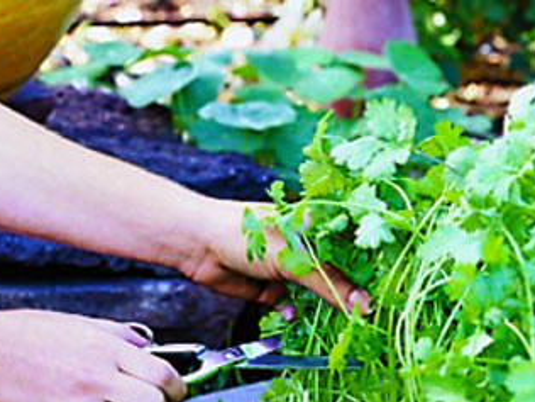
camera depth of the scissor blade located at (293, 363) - 46.2 in
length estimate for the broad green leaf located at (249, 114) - 4.2 in
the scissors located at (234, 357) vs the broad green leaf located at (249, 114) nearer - The scissors
